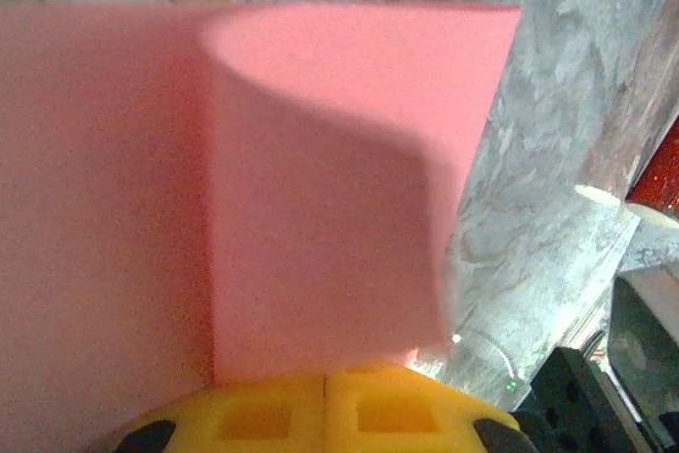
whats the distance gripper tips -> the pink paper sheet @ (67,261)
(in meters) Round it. About 0.06 m
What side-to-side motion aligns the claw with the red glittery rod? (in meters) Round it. 0.25 m to the right
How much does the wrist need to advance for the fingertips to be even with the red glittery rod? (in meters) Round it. About 0.24 m
